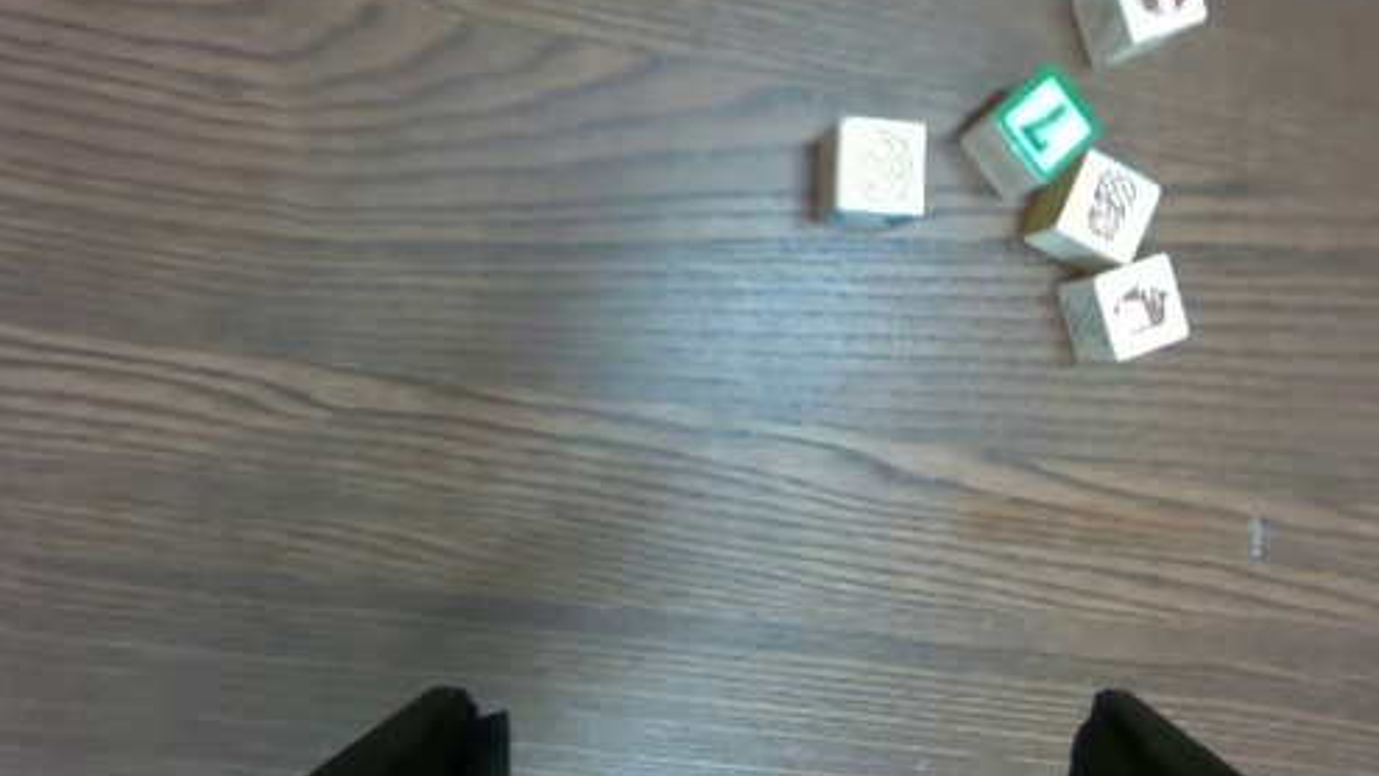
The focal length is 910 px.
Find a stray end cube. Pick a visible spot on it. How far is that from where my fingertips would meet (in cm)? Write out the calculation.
Where the fingertips would meet: at (749, 742), depth ≈ 9.5 cm
Stray end cube: at (1126, 311), depth ≈ 31.4 cm
Forward = object depth - fingertip depth = 31.4 - 9.5 = 21.9 cm
Right of the fingertips ≈ 12.9 cm
Down from the fingertips ≈ -7.2 cm
Distance = sqrt(forward^2 + right^2 + down^2) = sqrt(21.9^2 + 12.9^2 + (-7.2)^2) = 26.4 cm
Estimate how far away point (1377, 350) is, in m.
0.366
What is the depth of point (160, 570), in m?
0.293
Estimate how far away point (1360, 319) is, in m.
0.364
